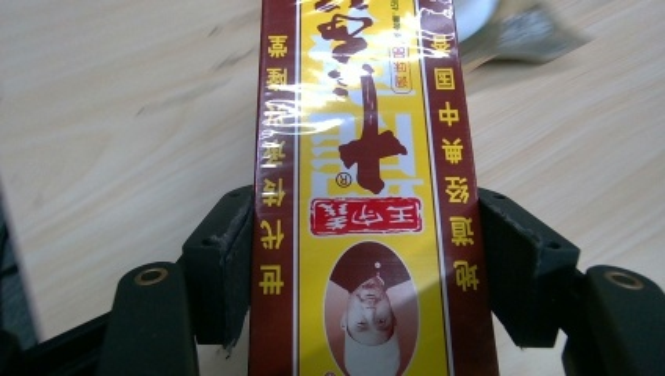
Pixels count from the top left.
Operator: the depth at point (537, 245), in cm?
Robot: Measured from the camera, point (537, 245) is 6.6 centimetres away.
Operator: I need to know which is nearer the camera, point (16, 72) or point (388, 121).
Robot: For point (16, 72) versus point (388, 121), closer to the camera is point (388, 121).
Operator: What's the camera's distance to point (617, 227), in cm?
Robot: Along the camera's viewing axis, point (617, 227) is 16.3 centimetres out.
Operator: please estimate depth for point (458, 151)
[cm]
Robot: The range from the camera to point (458, 151) is 8.8 centimetres.
